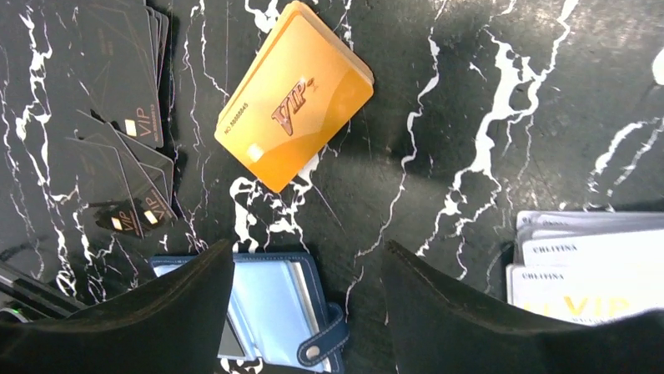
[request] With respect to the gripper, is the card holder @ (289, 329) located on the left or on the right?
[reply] Left
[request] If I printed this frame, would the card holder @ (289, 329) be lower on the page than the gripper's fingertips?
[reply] Yes
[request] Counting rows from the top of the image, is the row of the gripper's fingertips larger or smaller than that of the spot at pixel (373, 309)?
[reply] Smaller
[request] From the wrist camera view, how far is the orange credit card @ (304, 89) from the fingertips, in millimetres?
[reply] 87 mm
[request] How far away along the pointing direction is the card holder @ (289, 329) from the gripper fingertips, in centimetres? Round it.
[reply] 2 cm
